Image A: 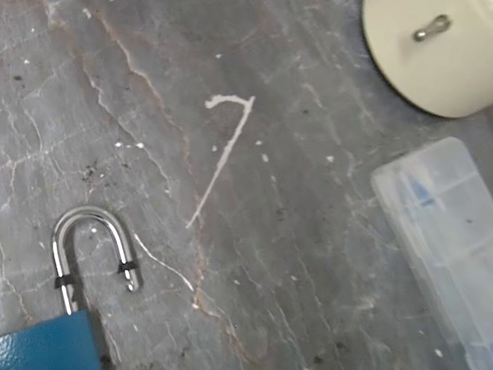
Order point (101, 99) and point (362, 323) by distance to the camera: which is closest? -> Point (101, 99).
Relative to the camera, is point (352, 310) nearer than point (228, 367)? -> No.
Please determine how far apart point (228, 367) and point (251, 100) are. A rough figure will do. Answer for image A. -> 11 centimetres.
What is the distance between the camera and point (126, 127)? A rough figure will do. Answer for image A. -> 17 centimetres.
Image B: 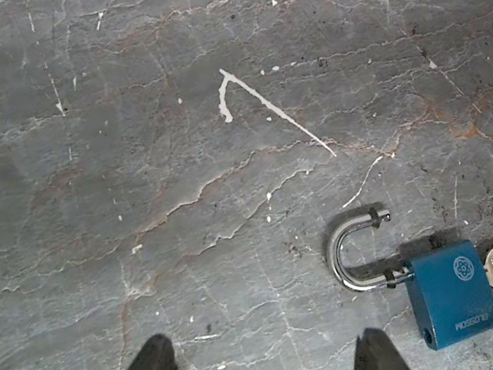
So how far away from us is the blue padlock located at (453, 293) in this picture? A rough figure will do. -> 22 centimetres.
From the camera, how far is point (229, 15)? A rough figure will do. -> 23 centimetres.
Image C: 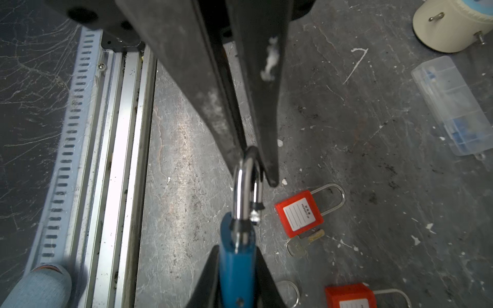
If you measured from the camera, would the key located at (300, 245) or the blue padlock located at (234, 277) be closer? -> The blue padlock.
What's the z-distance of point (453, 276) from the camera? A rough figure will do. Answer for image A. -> 21 centimetres.
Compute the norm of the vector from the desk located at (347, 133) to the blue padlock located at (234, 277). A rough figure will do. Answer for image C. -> 25 centimetres.
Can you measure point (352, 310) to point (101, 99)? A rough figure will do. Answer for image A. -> 14 centimetres.
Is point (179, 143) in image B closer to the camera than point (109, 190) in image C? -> Yes.
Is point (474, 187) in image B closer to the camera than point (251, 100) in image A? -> No.
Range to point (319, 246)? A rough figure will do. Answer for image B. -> 22 centimetres.
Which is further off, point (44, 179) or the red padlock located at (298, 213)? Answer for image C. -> Point (44, 179).
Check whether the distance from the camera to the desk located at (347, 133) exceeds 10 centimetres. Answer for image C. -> Yes.
